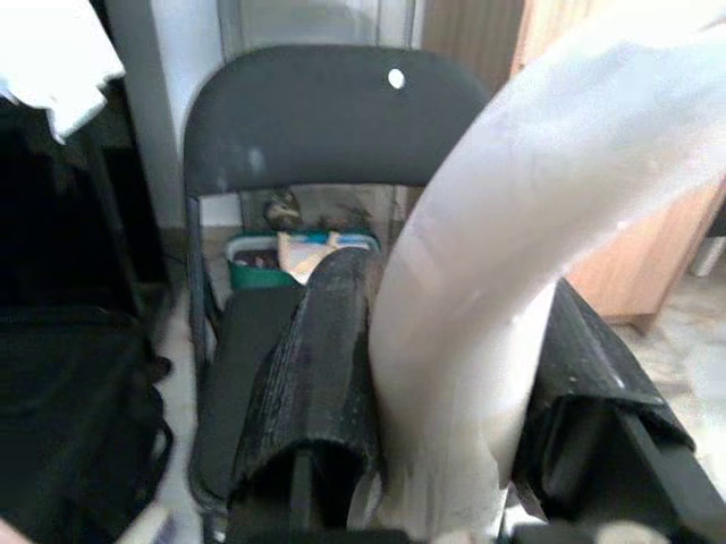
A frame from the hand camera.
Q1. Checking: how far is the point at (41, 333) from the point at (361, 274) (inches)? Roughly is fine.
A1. ~39 inches

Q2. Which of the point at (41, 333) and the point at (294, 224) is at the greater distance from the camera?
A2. the point at (294, 224)

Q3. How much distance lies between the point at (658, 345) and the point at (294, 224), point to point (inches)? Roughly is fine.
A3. ~39 inches

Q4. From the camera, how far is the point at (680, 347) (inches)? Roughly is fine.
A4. ~46 inches

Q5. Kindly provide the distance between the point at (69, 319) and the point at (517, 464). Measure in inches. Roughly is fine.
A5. ~39 inches

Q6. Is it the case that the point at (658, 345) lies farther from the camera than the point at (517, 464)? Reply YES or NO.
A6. YES

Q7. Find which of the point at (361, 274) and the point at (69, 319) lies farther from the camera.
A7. the point at (69, 319)

